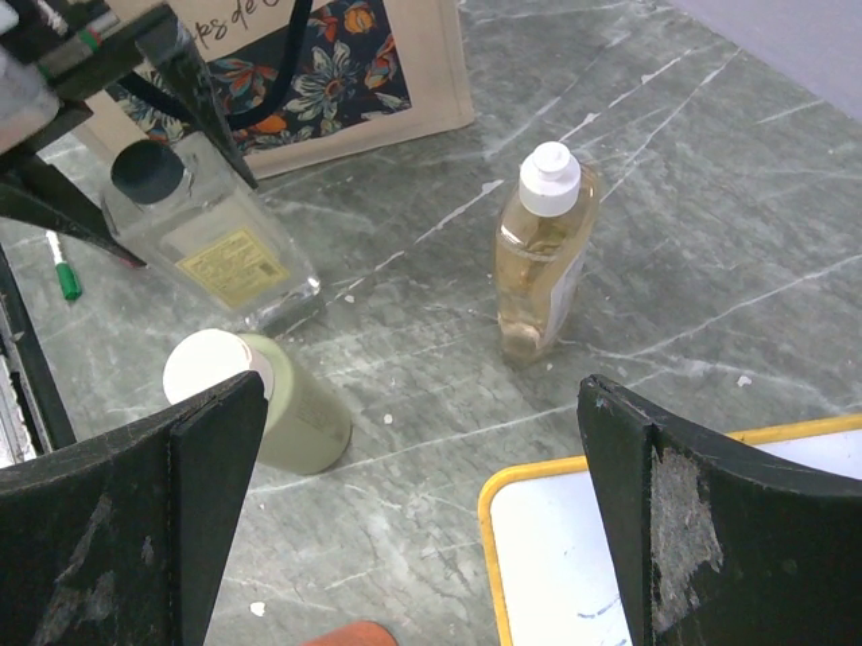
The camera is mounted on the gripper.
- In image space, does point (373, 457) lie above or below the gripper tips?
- Below
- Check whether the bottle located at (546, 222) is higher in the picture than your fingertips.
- Yes
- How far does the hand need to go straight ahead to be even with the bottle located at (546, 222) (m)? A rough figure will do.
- About 0.13 m
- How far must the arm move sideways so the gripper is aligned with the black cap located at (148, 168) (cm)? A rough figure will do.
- Left 15 cm
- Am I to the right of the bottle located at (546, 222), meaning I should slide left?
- No
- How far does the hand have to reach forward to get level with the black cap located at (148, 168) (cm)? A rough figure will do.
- About 16 cm
